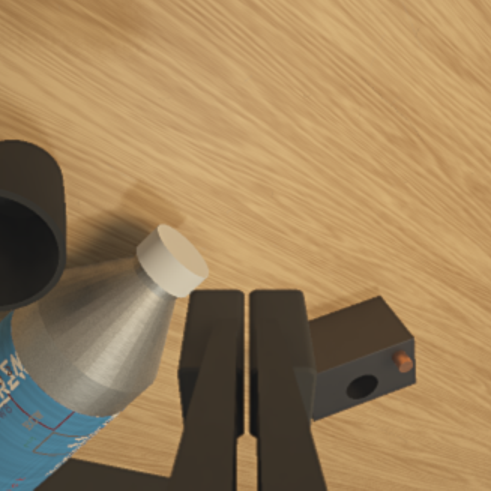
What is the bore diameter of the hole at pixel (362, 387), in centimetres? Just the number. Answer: 2.0
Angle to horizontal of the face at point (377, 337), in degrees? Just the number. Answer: 90
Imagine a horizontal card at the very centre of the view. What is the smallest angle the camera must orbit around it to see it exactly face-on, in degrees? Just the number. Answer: 35
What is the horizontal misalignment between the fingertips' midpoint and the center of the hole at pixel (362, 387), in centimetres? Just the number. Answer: 17.8
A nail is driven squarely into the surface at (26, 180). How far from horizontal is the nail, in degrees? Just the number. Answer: 5
